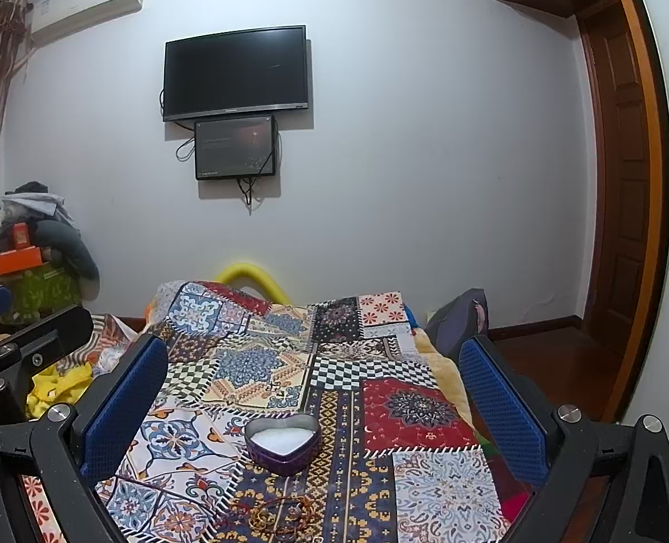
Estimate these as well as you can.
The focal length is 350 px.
Looking at this photo, is the open purple heart-shaped tin at pixel (x=283, y=442) farther from the camera than point (x=495, y=206)? Yes or no? Answer: No
Looking at this photo, is point (x=297, y=317) farther from the camera than the patchwork bed cover at pixel (x=434, y=488)? Yes or no? Answer: Yes
Estimate the true distance between the open purple heart-shaped tin at pixel (x=283, y=442) and the patchwork bed cover at pixel (x=434, y=488). (in feet) Answer: ~0.7 feet
what is distance between point (x=112, y=79) and point (x=30, y=104)
(in feet) Answer: approx 2.3 feet
